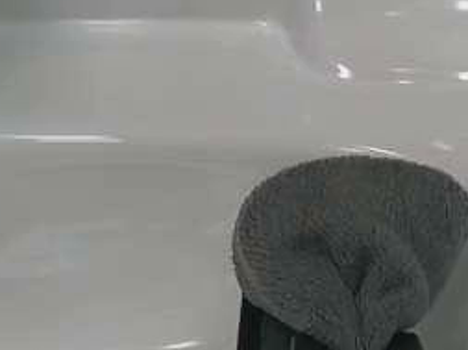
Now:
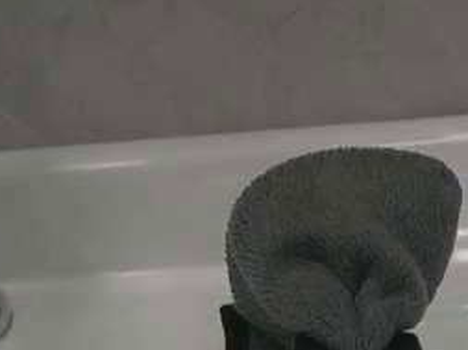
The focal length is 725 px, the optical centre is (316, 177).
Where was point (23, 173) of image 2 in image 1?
out of view
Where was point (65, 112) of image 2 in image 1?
out of view
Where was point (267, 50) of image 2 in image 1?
out of view
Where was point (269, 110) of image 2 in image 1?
out of view
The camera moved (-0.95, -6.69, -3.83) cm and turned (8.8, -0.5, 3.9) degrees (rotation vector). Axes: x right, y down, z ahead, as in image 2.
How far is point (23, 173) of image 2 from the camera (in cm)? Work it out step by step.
Same point in image 1: out of view, so can't triangulate
Depth: about 37.7 cm
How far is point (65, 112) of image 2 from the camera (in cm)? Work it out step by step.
Same point in image 1: out of view, so can't triangulate
Depth: about 38.3 cm
